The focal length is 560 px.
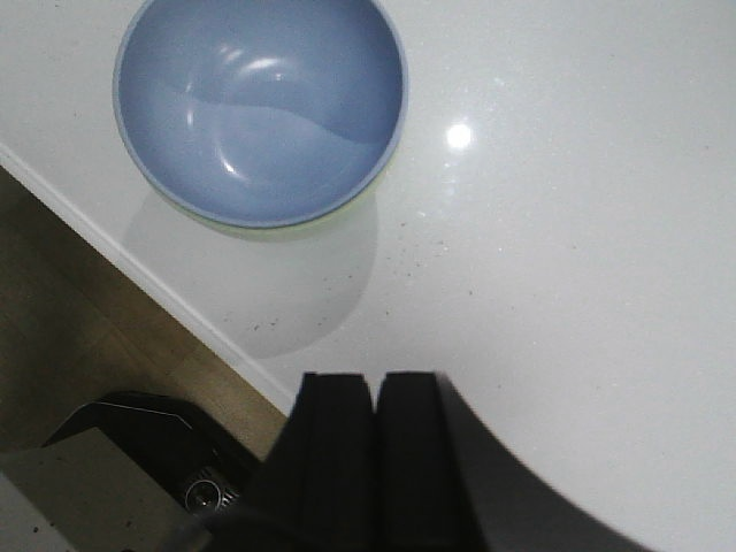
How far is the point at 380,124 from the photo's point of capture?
0.955 feet

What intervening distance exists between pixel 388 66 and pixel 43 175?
0.680 ft

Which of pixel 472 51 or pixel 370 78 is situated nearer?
pixel 370 78

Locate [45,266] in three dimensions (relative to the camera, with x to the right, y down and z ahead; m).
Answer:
(-0.613, 0.007, 1.099)

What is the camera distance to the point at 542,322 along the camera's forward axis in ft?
0.99

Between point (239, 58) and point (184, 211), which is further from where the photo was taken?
point (239, 58)

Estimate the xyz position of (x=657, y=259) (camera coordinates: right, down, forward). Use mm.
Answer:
(162, -2, 316)

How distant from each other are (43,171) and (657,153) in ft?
1.18

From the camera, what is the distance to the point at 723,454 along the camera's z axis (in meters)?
0.28

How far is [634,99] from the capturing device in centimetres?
35.1

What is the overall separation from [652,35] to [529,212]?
6.12 inches

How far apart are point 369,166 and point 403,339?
92mm

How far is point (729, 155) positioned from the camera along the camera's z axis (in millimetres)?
338

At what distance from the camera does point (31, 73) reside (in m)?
0.35

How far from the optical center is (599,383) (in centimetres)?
29.3

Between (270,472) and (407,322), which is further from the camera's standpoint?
(407,322)

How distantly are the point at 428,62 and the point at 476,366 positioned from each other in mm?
192

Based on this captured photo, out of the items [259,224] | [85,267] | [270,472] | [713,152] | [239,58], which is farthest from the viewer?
[85,267]

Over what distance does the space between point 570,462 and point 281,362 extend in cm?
15.2

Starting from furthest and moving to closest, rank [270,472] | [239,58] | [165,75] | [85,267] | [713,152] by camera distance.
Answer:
[85,267]
[713,152]
[239,58]
[165,75]
[270,472]

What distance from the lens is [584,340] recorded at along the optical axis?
0.983 feet

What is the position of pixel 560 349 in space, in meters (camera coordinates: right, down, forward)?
(0.103, 0.045, 0.298)

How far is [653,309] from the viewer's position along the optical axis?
306mm
